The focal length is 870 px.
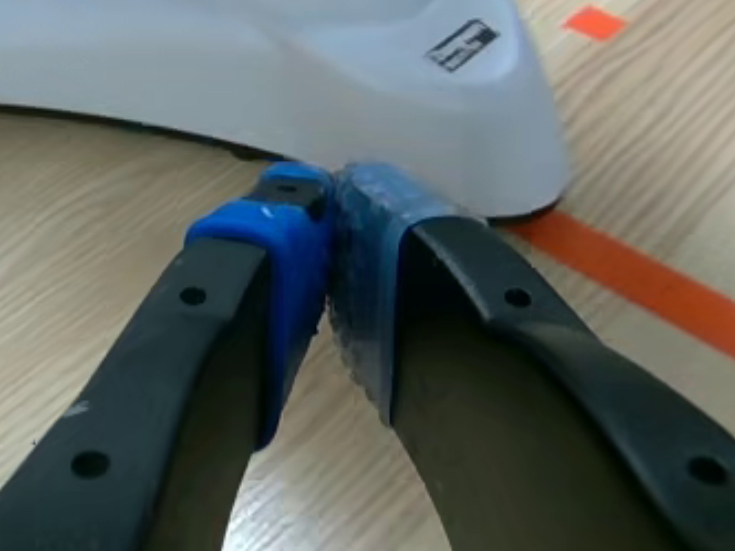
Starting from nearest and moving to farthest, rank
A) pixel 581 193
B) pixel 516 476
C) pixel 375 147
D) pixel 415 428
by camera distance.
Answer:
pixel 516 476
pixel 415 428
pixel 375 147
pixel 581 193

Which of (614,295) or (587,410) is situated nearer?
(587,410)

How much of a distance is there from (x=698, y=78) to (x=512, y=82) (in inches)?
4.59

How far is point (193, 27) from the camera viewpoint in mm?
270

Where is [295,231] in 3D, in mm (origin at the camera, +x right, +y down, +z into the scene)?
(-9, -6, 110)

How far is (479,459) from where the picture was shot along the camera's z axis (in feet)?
0.320

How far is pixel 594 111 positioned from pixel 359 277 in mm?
236

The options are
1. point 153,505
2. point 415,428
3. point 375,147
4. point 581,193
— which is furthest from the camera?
point 581,193

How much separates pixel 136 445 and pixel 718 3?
37.5cm

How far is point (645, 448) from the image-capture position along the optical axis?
0.073 meters

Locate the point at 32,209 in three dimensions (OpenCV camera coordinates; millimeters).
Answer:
(-119, -23, 296)

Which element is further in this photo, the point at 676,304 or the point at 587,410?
the point at 676,304

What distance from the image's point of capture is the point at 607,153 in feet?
1.045

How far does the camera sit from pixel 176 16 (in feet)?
0.893

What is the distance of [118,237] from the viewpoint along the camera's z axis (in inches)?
11.32

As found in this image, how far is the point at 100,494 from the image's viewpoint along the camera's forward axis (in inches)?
2.59

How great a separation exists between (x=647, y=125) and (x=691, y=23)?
0.241 ft

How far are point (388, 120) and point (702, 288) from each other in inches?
4.26

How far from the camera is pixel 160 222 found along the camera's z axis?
29.3cm

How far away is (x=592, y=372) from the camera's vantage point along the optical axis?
0.269ft

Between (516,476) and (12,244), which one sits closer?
(516,476)

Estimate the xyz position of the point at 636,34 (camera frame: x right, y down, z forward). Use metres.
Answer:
(0.109, -0.099, 0.366)

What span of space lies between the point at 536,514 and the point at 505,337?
17mm
